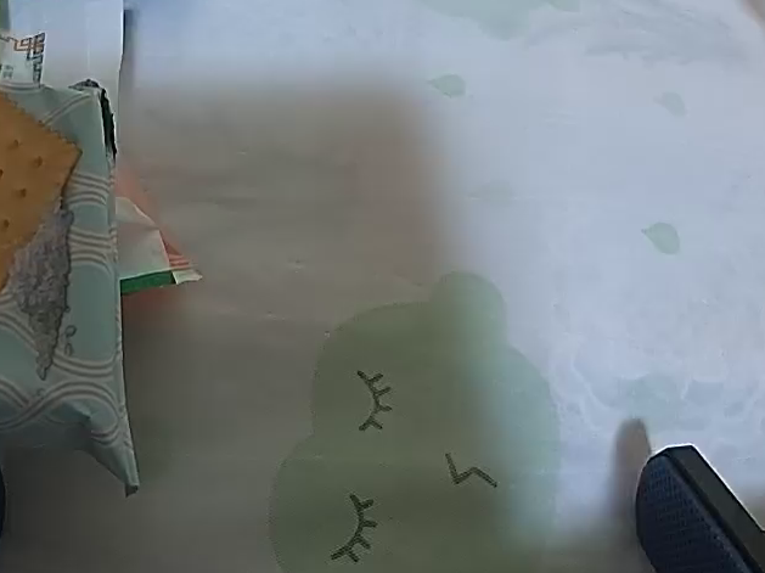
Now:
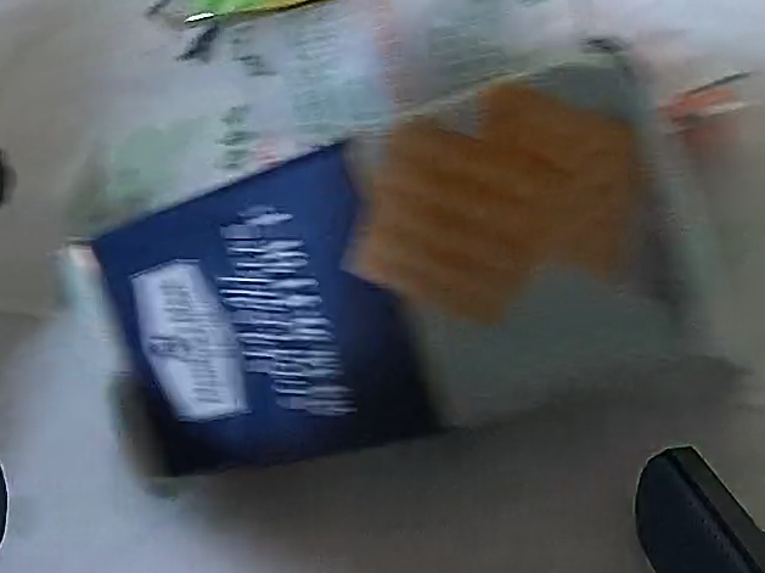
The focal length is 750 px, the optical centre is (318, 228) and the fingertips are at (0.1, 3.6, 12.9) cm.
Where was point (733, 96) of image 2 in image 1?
[199, 264]
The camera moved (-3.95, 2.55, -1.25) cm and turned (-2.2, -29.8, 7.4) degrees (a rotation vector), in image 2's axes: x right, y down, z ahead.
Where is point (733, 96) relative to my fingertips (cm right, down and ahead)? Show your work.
Same point in image 1: (199, 264)
Lens distortion: too large to triangulate
Estimated depth ≈ 14.1 cm
Right of the camera ≈ 8.9 cm
Down from the camera ≈ -2.8 cm
From the fingertips = (right, down, depth) − fingertips = (8.9, -2.8, 14.1) − (0.1, 3.6, 12.9) = (8.8, -6.4, 1.2) cm
If I closed now, would that point be between the fingertips? no
